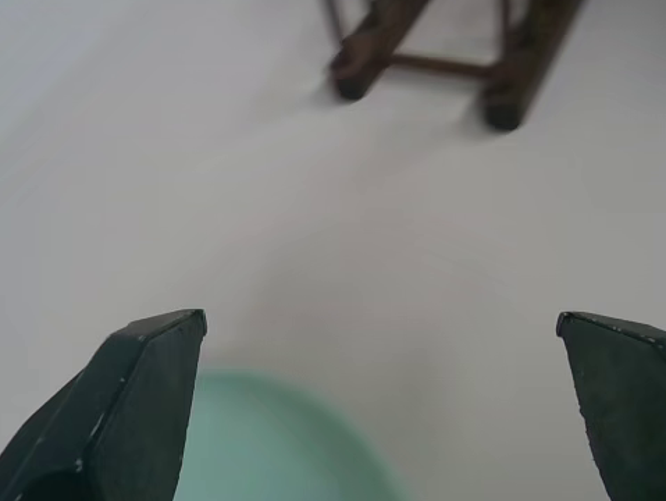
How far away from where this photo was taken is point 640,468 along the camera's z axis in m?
0.075

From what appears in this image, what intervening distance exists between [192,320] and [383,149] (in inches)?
7.94

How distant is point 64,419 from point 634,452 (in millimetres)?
77

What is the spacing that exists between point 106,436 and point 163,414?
0.058ft

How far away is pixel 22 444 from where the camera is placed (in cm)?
6.1

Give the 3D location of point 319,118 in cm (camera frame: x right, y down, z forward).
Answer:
(-0.8, -7.2, 30.8)

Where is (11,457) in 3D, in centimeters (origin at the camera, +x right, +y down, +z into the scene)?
(-3.6, 2.3, 6.0)

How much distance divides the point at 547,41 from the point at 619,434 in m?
0.250

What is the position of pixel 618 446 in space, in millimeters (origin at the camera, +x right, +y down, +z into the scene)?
(44, 30, 82)

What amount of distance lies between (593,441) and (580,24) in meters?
0.275

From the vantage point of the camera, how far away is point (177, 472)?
84mm

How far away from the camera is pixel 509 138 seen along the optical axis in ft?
0.873

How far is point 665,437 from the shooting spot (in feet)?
0.231

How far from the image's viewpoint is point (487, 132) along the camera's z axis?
0.890 ft

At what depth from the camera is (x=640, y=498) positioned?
0.246ft

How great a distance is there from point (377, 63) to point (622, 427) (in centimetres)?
26.8

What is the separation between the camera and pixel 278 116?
317 millimetres

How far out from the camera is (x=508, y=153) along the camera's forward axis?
26.1 centimetres
